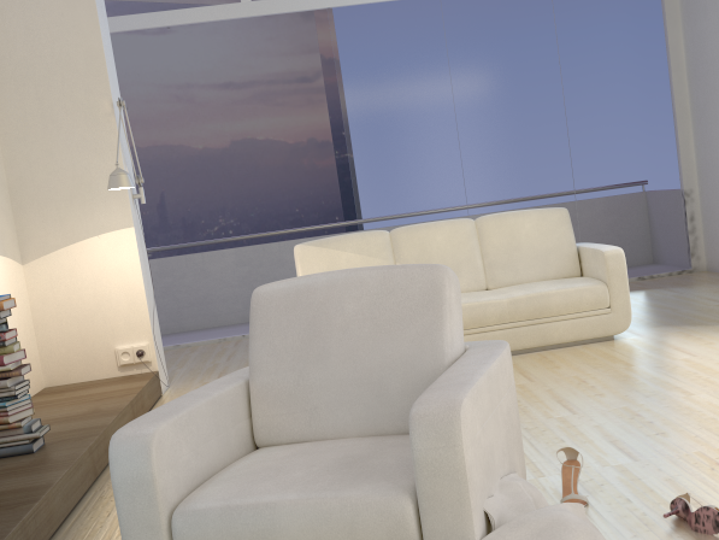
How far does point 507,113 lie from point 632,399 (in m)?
5.19

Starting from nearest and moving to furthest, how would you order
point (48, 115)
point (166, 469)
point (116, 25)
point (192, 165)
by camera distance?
point (166, 469)
point (48, 115)
point (116, 25)
point (192, 165)

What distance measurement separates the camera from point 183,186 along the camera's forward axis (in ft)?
48.3

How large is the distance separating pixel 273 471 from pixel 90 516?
166 centimetres

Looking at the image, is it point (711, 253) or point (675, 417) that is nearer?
point (675, 417)

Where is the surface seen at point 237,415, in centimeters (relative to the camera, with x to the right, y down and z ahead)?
(-35, 42, 313)

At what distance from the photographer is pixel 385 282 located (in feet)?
10.3

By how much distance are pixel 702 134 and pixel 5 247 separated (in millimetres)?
5966

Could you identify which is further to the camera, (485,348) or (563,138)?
(563,138)

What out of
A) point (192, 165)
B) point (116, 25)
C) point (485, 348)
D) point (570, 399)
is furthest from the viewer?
point (192, 165)

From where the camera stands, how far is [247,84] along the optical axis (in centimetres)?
1553

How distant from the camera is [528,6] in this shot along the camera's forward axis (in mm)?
9527

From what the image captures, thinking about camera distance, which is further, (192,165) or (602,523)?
(192,165)

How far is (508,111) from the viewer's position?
9.57 metres

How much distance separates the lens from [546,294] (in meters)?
6.46

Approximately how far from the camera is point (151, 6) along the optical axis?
14.5 metres

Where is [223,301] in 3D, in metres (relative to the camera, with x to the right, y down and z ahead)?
(-1.33, 0.32, 10.63)

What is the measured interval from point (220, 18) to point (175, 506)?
723 cm

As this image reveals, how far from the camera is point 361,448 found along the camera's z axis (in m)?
2.89

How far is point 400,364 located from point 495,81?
688 cm

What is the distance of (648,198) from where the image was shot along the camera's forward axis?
31.7ft

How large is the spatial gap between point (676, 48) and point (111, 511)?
7229 millimetres

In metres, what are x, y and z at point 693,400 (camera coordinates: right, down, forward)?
(1.46, 0.57, 4.57)
